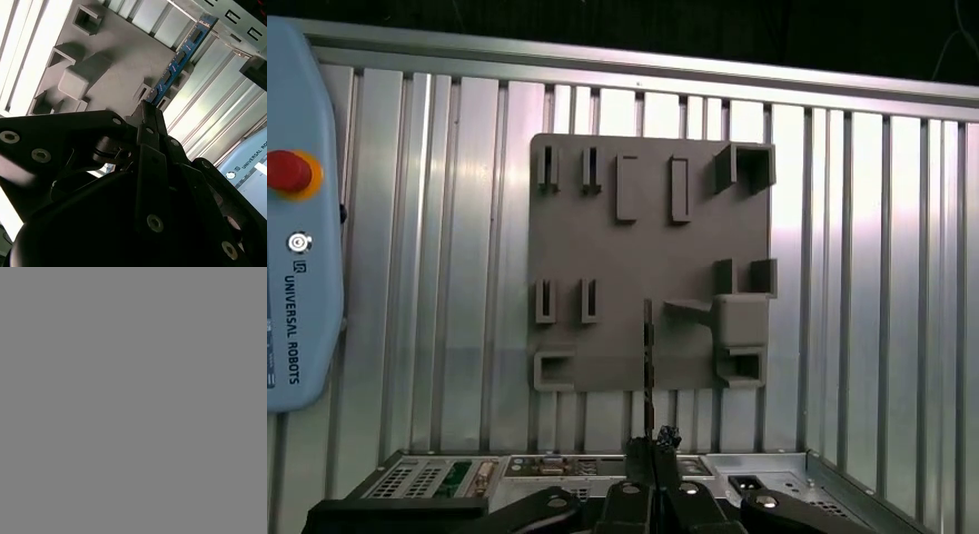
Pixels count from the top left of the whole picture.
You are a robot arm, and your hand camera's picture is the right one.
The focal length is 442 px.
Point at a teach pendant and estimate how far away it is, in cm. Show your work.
Location: (300, 223)
Edges: (305, 40), (305, 406)
Apparent size = 406 - 40 = 366 px
True size ≈ 27.4 cm
Depth = focal length * true size / apparent size = 442 * 27.4 / 366 = 33.1 cm
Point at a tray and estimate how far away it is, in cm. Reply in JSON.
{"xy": [645, 234], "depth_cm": 37.7}
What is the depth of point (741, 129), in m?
0.40
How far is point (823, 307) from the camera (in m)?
0.40
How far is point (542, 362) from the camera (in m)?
0.35
